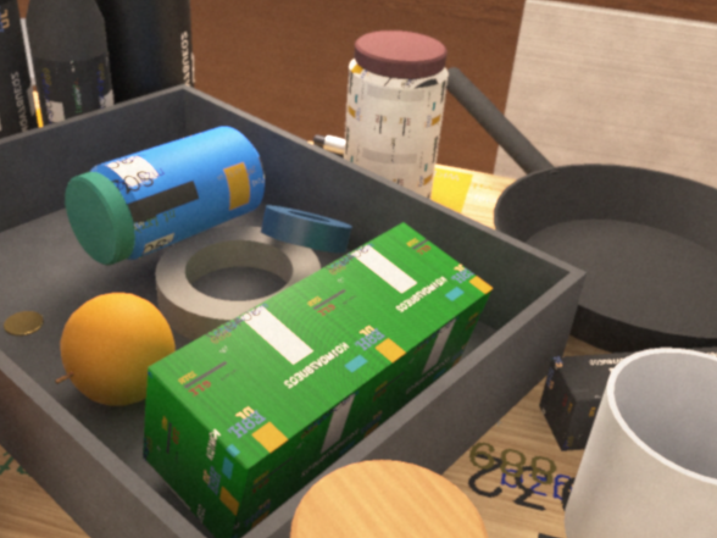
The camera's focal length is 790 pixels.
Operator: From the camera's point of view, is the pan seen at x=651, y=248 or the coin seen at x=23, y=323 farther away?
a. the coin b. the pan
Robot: b.
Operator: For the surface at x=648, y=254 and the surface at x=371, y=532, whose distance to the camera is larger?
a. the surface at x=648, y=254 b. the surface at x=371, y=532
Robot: a.
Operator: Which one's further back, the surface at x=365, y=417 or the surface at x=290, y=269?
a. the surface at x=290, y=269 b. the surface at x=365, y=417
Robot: a.
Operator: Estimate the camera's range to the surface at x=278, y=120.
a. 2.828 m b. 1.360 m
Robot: a.
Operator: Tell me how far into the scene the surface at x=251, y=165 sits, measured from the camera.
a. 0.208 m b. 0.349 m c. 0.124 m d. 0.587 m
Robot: d.
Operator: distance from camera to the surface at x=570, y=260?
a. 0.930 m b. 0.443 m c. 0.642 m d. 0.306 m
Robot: c.
